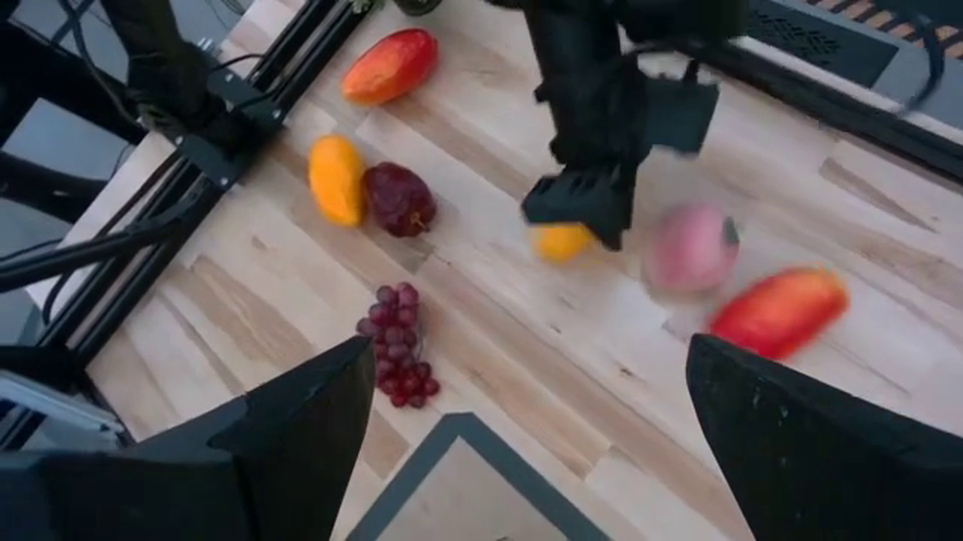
**Question:** In this image, is the orange fruit at [560, 239] less than 20 in from the tips of the fingers? Return a boolean.
**Answer:** true

**Question:** In this image, is the red fruit at [778, 313] less than 5.5 in from the tips of the fingers? Return a boolean.
**Answer:** false

